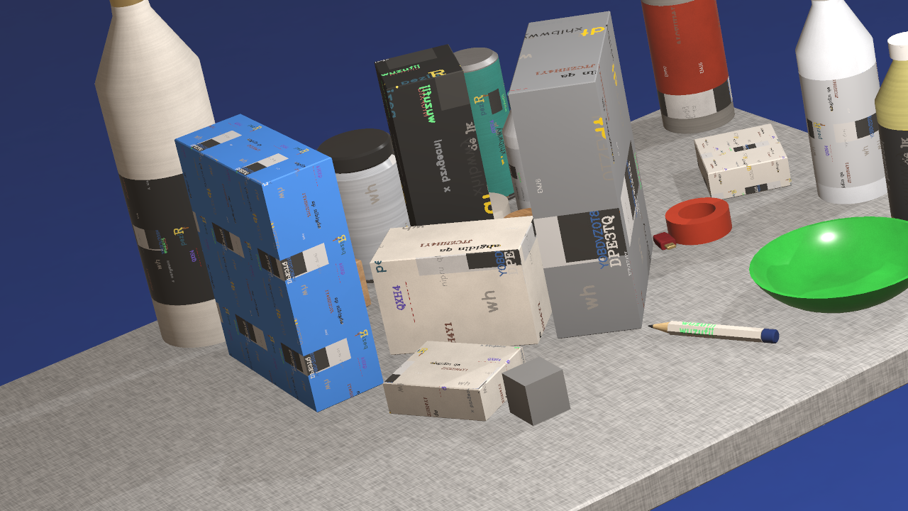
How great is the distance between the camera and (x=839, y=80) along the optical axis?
226.9 cm

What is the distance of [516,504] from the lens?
195.2 centimetres

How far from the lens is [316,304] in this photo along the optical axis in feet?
6.971

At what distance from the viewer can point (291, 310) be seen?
2.117 m

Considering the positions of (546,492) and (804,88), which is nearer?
(546,492)

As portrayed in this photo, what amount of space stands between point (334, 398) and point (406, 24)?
9.962 ft

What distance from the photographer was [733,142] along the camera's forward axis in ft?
7.934

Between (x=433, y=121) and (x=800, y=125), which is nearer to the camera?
(x=433, y=121)

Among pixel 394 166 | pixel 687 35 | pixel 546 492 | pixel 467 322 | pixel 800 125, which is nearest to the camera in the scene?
pixel 546 492

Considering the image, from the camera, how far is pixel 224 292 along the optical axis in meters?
2.235

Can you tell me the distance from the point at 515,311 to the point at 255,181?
0.793ft

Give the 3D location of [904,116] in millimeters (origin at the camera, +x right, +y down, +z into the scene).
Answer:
(357, -110, 2178)

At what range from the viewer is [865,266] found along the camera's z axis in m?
2.188

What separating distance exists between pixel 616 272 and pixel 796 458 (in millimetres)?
1236

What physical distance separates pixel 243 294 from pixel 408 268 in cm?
13.5

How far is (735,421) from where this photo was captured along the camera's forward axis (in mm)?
2001

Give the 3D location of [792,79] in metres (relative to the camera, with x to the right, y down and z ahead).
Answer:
(0.552, -0.287, 4.492)

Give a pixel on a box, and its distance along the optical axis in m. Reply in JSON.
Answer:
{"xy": [452, 380], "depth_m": 2.092}

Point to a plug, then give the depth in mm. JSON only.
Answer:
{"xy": [665, 240], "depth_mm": 2303}
